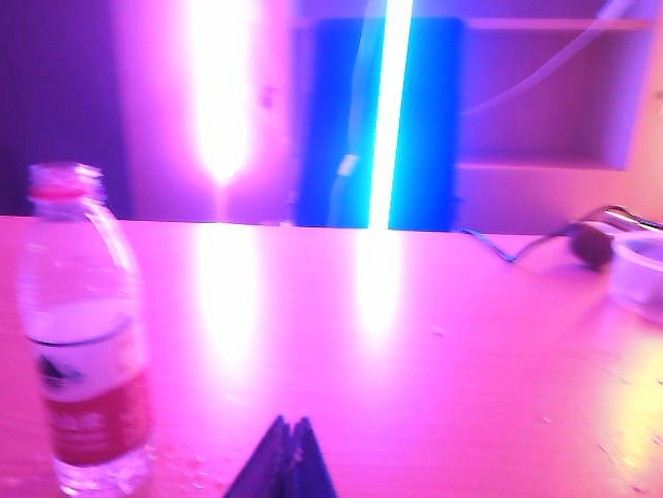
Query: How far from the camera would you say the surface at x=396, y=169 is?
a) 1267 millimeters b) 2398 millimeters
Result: a
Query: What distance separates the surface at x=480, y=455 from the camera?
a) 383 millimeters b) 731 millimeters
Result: a
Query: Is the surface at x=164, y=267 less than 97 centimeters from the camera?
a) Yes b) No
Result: a
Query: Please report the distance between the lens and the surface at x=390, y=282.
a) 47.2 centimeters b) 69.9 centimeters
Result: b
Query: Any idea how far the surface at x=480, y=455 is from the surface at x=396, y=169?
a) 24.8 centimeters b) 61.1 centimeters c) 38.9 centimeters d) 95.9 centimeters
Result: d
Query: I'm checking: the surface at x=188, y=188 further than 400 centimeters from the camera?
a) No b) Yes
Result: a
